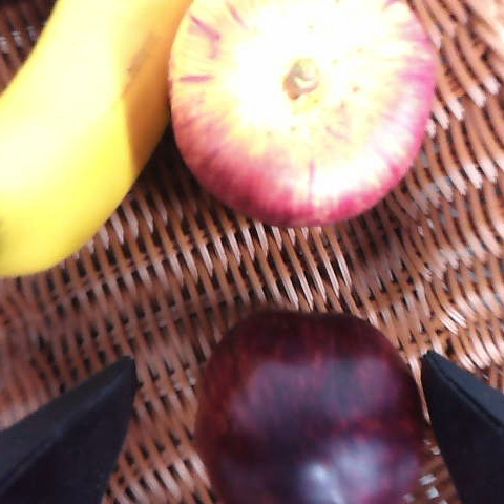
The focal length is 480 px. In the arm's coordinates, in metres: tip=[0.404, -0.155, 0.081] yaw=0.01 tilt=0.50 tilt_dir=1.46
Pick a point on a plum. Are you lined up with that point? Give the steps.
Plum: pixel (306, 408)
Where the gripper would land: (284, 367)
Gap right in the picture: about 0.004 m
Gap up in the picture: about -0.007 m
Picture right, in the arm's axes = (cos(yaw), sin(yaw)) = (cos(0.01), sin(0.01)) = (1.000, 0.010)
Picture up, in the arm's axes = (-sin(yaw), cos(yaw)) = (-0.010, 1.000)
Move = gap right * picture right + gap up * picture up = 0.004 * (1.000, 0.010) + (-0.007) * (-0.010, 1.000) = (0.004, -0.007) m
Goal = tip + move = (0.404, -0.155) + (0.004, -0.007) = (0.408, -0.162) m
Distance to move = sqrt(0.004^2 + (-0.007)^2) = 0.008 m
Lined up (within 0.02 m)? 0.008 < 0.02, so yes
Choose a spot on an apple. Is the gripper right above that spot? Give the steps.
Apple: pixel (299, 105)
Where the gripper would land: (284, 367)
Gap right in the picture: about 0.003 m
Gap up in the picture: about 0.063 m
Picture right, in the arm's axes = (cos(yaw), sin(yaw)) = (cos(0.01), sin(0.01)) = (1.000, 0.010)
Picture up, in the arm's axes = (-sin(yaw), cos(yaw)) = (-0.010, 1.000)
Move = gap right * picture right + gap up * picture up = 0.003 * (1.000, 0.010) + 0.063 * (-0.010, 1.000) = (0.002, 0.063) m
Goal = tip + move = (0.404, -0.155) + (0.002, 0.063) = (0.406, -0.092) m
Distance to move = sqrt(0.002^2 + 0.063^2) = 0.063 m
Lined up (within 0.02 m)? 0.063 >= 0.02, so no
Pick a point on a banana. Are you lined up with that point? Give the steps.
Banana: pixel (51, 148)
Where the gripper would land: (284, 367)
Gap right in the picture: about -0.053 m
Gap up in the picture: about 0.052 m
Picture right, in the arm's axes = (cos(yaw), sin(yaw)) = (cos(0.01), sin(0.01)) = (1.000, 0.010)
Picture up, in the arm's axes = (-sin(yaw), cos(yaw)) = (-0.010, 1.000)
Move = gap right * picture right + gap up * picture up = -0.053 * (1.000, 0.010) + 0.052 * (-0.010, 1.000) = (-0.054, 0.051) m
Goal = tip + move = (0.404, -0.155) + (-0.054, 0.051) = (0.350, -0.104) m
Distance to move = sqrt((-0.054)^2 + 0.051^2) = 0.074 m
Lined up (within 0.02 m)? 0.074 >= 0.02, so no
